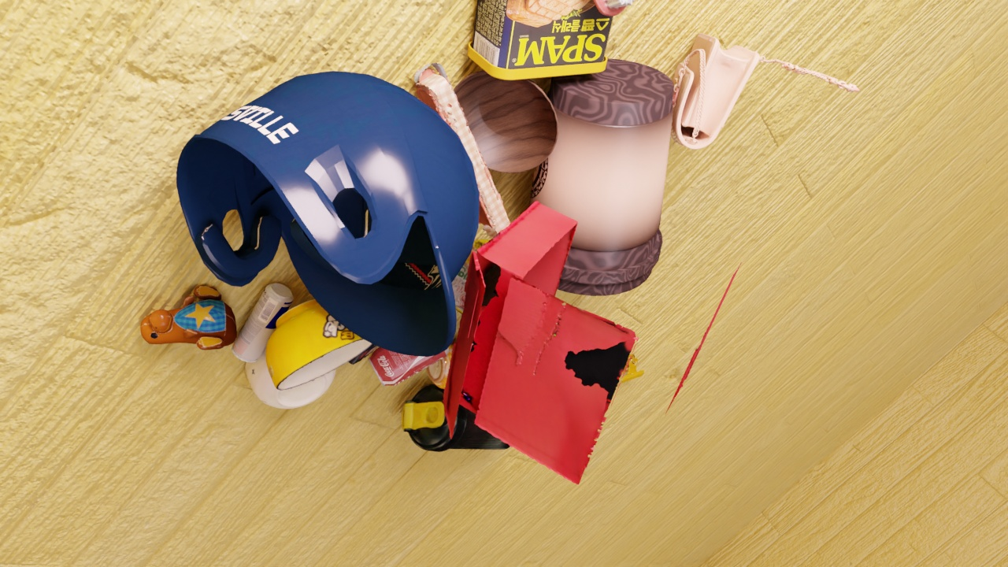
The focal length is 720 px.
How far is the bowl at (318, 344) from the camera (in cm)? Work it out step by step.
Endpoints: (273, 385), (368, 341)
Physical size ~ 11.3 cm
Apparent size = sqrt((368 - 273)**2 + (385 - 341)**2) = 105 px
Depth = focal length * physical size / apparent size = 720 * 11.3 / 105 = 77.5 cm
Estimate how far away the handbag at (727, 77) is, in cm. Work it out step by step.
Endpoints: (684, 146), (854, 84)
Physical size ~ 20.2 cm
Apparent size = sqrt((854 - 684)**2 + (146 - 84)**2) = 181 px
Depth = focal length * physical size / apparent size = 720 * 20.2 / 181 = 80.4 cm
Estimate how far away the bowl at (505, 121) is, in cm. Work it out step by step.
Endpoints: (465, 117), (556, 118)
Physical size ~ 9.5 cm
Apparent size = sqrt((556 - 465)**2 + (118 - 117)**2) = 91 px
Depth = focal length * physical size / apparent size = 720 * 9.5 / 91 = 75.2 cm
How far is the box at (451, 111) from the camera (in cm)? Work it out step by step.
Endpoints: (421, 68), (504, 229)
Physical size ~ 18.3 cm
Apparent size = sqrt((504 - 421)**2 + (229 - 68)**2) = 181 px
Depth = focal length * physical size / apparent size = 720 * 18.3 / 181 = 72.8 cm
